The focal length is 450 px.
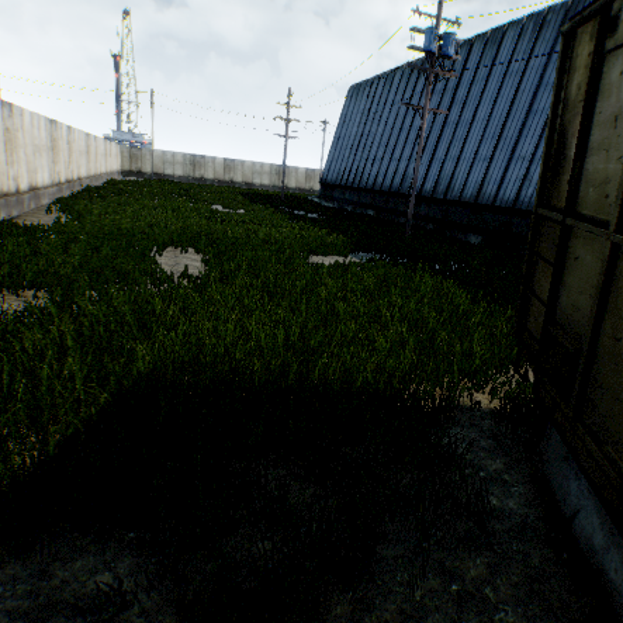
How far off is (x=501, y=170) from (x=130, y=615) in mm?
23306

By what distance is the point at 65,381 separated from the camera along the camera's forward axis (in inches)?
182

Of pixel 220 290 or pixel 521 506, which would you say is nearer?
pixel 521 506

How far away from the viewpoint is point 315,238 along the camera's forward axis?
58.9ft

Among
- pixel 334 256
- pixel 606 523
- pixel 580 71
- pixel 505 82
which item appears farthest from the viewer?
pixel 505 82

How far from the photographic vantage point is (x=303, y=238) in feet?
55.1

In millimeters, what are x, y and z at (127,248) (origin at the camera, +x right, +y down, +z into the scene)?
(-4966, -1730, 12744)

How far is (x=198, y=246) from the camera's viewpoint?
13.8 m

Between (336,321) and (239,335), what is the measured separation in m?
2.26

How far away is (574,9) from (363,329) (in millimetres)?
21748

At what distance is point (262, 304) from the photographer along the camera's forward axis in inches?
324

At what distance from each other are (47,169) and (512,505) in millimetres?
22854

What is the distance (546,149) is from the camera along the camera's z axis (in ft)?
14.1

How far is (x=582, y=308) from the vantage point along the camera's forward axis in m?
3.41

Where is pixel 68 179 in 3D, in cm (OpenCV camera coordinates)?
(-1285, -706, 2520)

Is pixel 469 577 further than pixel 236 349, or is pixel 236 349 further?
pixel 236 349

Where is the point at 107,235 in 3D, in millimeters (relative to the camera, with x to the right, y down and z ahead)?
(-5598, -2112, 13020)

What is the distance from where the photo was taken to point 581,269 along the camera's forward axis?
11.4 feet

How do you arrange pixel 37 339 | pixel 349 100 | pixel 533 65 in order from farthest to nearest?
pixel 349 100, pixel 533 65, pixel 37 339

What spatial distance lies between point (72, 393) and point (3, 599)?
6.85 ft

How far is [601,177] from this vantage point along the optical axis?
3233 mm

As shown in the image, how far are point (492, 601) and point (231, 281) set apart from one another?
716cm
